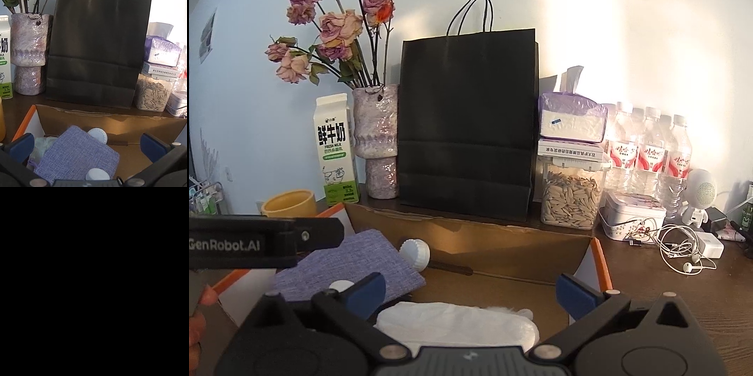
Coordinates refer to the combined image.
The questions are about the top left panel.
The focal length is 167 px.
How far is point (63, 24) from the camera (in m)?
0.41
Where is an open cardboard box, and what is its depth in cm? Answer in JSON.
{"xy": [111, 120], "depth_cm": 30.6}
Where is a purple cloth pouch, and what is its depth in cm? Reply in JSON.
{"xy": [77, 156], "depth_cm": 21.3}
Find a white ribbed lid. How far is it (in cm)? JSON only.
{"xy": [98, 134], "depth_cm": 29.0}
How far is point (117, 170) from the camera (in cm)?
26.2
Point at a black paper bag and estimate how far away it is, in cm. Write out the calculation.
Position in the image: (97, 47)
Opposite edges: (50, 41), (144, 53)
Apparent size = sqrt((144 - 50)^2 + (53 - 41)^2) = 95 px
Actual size ≈ 25.3 cm
Distance = focal length * actual size / apparent size = 167 * 25.3 / 95 = 44.5 cm
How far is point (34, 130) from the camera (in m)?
0.27
